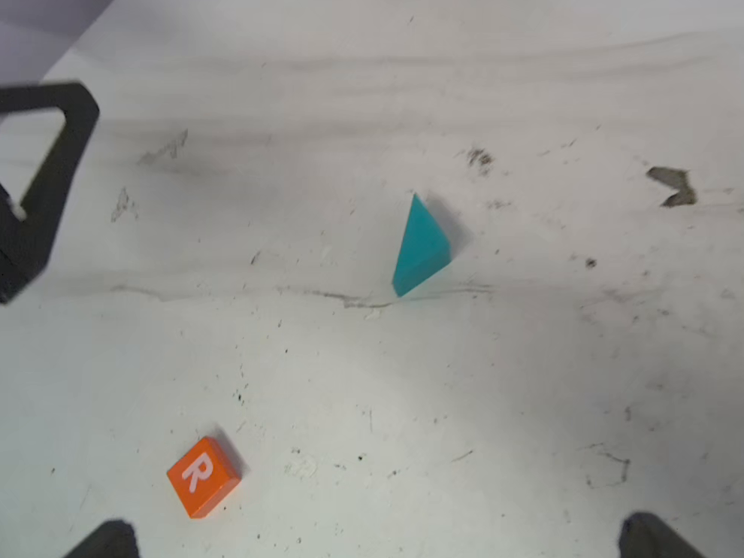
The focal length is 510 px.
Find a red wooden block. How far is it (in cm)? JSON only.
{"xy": [202, 474], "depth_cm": 28.9}
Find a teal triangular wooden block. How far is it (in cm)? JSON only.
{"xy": [422, 258], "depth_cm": 30.0}
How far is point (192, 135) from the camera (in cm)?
41.5
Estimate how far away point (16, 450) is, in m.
0.334
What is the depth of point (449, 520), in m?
0.270
